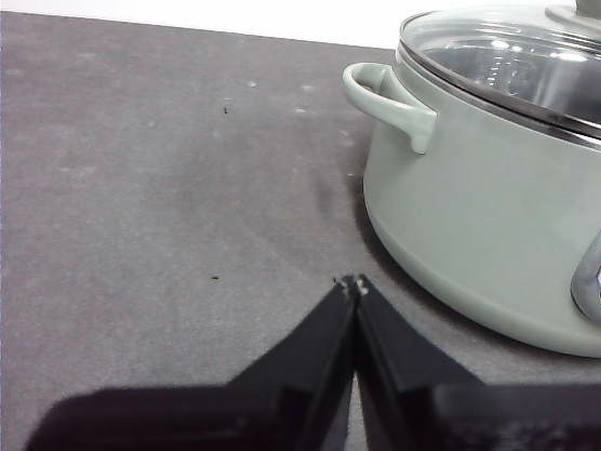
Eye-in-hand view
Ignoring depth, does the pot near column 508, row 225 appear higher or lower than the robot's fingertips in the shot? higher
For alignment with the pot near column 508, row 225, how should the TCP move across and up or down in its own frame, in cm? 7.5 to the right, 2.7 down
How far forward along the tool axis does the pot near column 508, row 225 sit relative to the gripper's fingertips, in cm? 10.3
